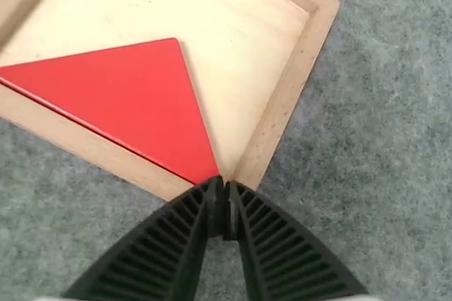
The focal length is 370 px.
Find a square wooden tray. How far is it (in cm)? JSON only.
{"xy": [250, 22], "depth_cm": 17.7}
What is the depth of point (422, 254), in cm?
18.4
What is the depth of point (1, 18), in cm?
14.0
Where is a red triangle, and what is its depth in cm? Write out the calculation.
Position in the image: (130, 92)
Endpoints: (97, 132), (144, 42)
Apparent span = √((144 − 97)² + (132 − 42)²) = 102 px
Actual span ≈ 4.1 cm
Distance from the camera = focal length × actual span ÷ apparent span = 370 × 4.1 ÷ 102 = 14.9 cm
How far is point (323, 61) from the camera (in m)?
0.19
